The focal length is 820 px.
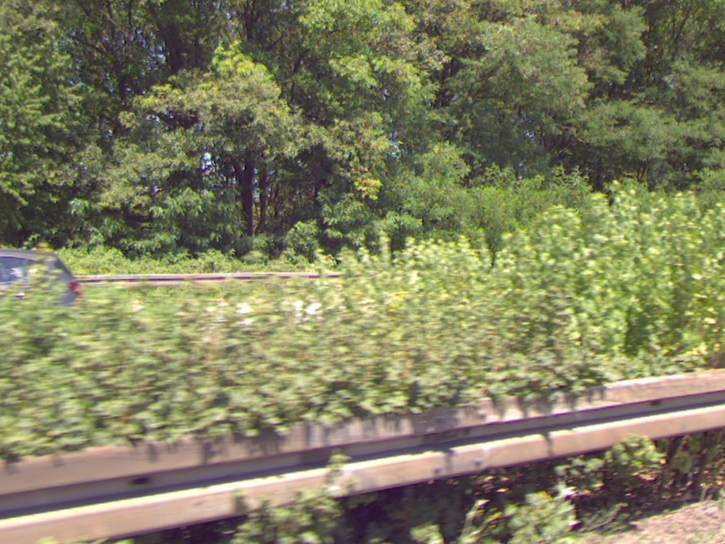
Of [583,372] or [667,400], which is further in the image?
[667,400]

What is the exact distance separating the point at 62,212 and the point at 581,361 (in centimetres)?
2975

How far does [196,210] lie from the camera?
2913cm

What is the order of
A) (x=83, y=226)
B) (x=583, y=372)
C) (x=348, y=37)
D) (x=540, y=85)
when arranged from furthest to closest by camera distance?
(x=540, y=85), (x=348, y=37), (x=83, y=226), (x=583, y=372)

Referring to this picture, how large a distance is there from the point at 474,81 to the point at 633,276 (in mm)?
35568

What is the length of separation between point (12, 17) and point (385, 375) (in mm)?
28221

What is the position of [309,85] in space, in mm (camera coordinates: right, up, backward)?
(-2108, 7063, -31825)

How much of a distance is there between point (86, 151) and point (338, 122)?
31.0 ft

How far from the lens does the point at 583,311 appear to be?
4.48 meters

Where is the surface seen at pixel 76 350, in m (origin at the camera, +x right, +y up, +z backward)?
(-1.10, -0.29, -3.11)

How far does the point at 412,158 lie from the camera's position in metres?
37.0

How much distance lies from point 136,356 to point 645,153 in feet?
175

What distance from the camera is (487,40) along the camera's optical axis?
124 feet

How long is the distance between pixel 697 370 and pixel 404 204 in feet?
104

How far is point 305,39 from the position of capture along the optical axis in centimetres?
3244

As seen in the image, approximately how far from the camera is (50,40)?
2702 centimetres

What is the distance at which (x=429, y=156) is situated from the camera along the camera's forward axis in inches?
1309

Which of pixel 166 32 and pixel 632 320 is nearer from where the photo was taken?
pixel 632 320

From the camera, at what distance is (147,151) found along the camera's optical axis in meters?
27.6

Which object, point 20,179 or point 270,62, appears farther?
point 270,62

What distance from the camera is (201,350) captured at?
2.92 metres

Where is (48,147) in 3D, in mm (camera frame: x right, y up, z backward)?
(-12244, 4639, -30933)

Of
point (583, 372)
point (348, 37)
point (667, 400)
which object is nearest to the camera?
point (583, 372)
